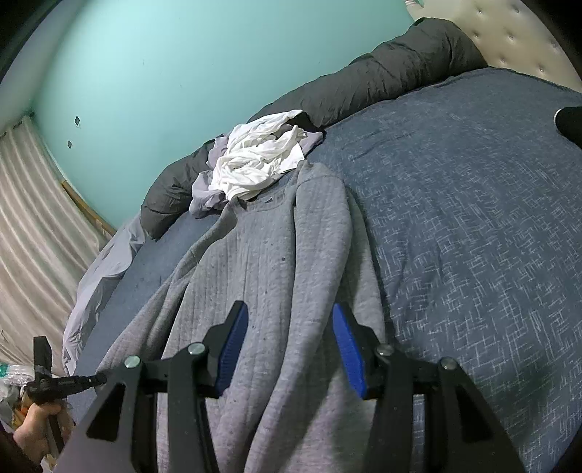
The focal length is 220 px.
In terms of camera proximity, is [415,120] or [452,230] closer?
[452,230]

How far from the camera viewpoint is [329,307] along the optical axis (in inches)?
6.67

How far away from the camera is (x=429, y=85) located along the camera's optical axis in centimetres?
49.5

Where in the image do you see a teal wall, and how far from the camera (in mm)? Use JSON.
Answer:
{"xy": [182, 72], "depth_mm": 794}

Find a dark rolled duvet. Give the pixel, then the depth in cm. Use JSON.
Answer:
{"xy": [382, 83], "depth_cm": 54.8}

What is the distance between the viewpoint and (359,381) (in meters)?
0.070

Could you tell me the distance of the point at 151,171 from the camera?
3.900ft

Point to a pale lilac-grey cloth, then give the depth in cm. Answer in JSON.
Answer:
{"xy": [202, 194], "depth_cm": 62.2}

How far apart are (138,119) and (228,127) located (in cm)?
61.9

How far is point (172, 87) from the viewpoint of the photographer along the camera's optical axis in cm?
84.9

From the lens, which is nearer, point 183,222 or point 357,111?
point 357,111

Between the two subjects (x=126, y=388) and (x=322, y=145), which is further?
(x=322, y=145)

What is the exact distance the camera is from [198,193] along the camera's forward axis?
0.638 metres

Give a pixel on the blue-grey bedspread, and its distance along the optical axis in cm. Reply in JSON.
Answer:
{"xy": [473, 236], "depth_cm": 16.8}

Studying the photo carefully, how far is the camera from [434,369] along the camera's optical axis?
6.6 cm

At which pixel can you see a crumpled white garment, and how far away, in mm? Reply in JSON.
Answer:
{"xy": [258, 159], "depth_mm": 604}

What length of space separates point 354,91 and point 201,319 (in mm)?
775

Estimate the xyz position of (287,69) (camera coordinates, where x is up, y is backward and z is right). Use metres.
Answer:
(0.849, -0.808, -0.013)

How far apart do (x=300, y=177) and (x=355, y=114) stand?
501 millimetres

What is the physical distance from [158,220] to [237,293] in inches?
33.84

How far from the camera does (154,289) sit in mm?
549

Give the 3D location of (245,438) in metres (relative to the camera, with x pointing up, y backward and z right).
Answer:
(-0.133, -0.114, -0.032)
